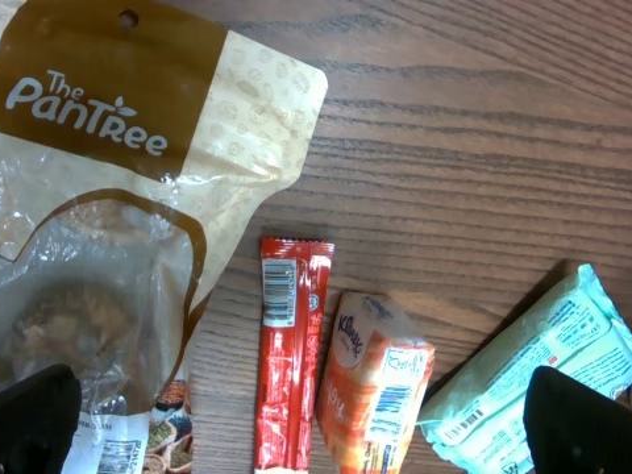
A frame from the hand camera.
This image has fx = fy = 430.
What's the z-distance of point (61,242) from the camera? ~15.9 centimeters
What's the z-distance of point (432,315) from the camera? ~23.5 centimeters
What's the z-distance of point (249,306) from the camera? ~20.5 centimeters
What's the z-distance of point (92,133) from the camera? ~14.3 centimeters
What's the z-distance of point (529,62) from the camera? ~21.1 centimeters
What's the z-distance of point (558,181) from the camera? ~23.3 centimeters
